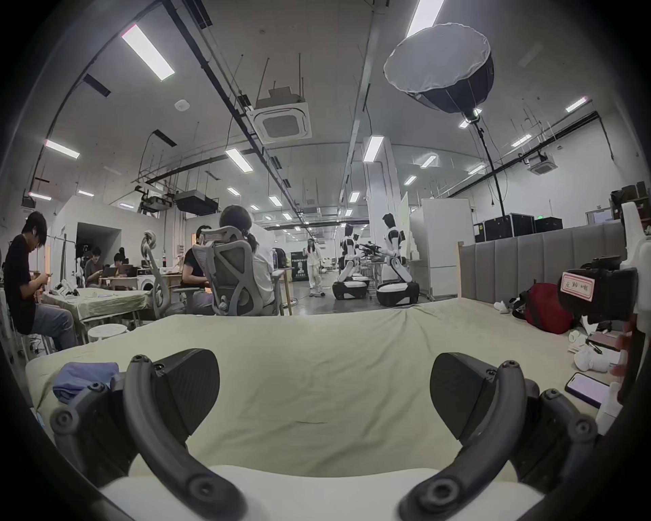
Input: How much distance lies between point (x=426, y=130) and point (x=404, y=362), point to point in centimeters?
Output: 728
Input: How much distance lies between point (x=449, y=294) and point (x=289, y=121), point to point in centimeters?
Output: 417
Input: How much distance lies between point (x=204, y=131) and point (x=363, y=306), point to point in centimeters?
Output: 646
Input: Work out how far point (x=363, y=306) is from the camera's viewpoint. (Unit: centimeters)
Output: 330
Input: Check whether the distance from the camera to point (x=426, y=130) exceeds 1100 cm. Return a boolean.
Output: false
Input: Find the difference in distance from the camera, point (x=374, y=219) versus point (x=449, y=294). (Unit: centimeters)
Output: 322
